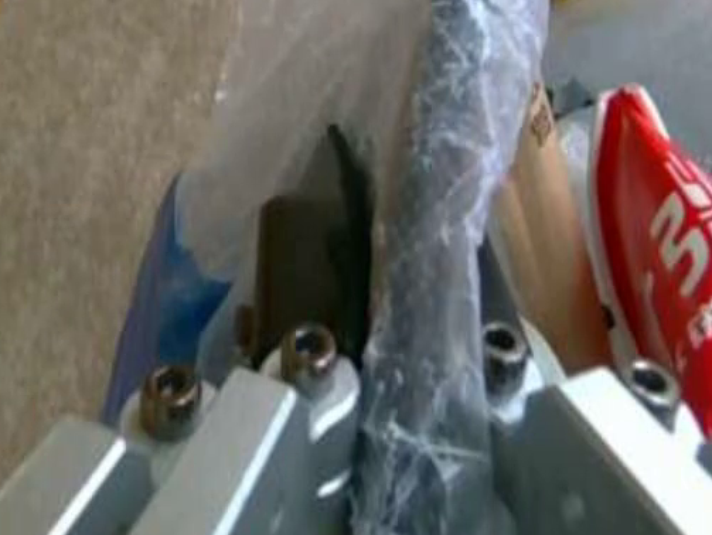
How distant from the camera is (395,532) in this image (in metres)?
0.091

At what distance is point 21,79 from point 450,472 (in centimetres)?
41.7

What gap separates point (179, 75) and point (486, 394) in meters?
0.395

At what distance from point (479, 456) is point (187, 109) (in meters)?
0.388

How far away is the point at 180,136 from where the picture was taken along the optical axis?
439mm

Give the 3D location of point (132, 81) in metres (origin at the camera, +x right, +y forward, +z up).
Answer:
(-0.148, 0.441, 0.092)

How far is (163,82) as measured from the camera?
0.446 metres

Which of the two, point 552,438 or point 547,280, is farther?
point 547,280

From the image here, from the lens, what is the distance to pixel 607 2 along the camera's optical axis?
0.170 metres

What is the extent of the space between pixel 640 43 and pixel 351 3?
0.303ft

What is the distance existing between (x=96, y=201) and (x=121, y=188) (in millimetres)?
16

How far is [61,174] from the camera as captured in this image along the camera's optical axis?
1.352 feet

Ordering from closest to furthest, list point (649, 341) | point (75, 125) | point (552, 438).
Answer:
1. point (552, 438)
2. point (649, 341)
3. point (75, 125)

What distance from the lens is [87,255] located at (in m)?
0.402

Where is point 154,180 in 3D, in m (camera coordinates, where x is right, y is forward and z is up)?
(-0.127, 0.425, 0.041)

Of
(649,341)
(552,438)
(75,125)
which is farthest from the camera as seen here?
(75,125)

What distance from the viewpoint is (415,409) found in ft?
0.304

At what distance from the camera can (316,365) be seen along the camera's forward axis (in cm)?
9.5

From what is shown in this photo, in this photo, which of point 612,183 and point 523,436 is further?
point 612,183

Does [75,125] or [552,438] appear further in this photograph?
[75,125]

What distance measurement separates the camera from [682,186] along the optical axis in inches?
4.95

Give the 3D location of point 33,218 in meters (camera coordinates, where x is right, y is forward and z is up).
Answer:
(-0.195, 0.401, 0.022)

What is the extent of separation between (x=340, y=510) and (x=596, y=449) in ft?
0.113
